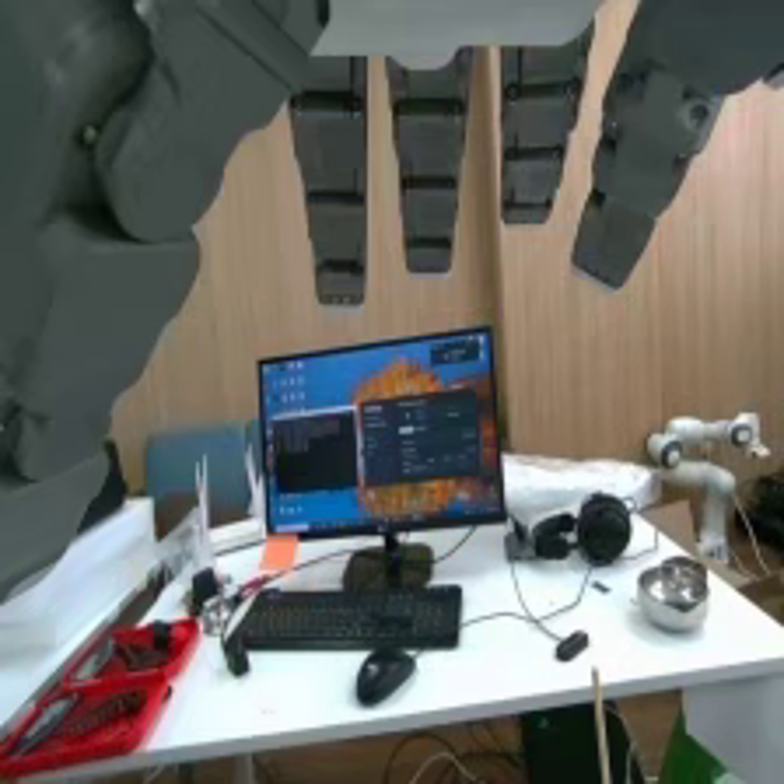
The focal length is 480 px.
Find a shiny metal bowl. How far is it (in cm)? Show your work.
Location: (673, 596)
Opposite edges: (673, 558), (673, 631)
Size in the image = 631 - 558 = 73 px
Real size: about 11.9 cm
Depth = focal length * real size / size in the image = 480 * 11.9 / 73 = 78.2 cm
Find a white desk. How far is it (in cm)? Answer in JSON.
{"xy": [523, 673], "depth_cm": 75.7}
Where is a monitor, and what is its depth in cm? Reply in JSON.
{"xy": [379, 435], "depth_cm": 108.8}
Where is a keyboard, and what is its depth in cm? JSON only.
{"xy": [351, 617], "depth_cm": 93.0}
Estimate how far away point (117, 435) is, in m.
2.79
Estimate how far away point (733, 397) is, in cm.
278.5
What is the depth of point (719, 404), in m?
2.79
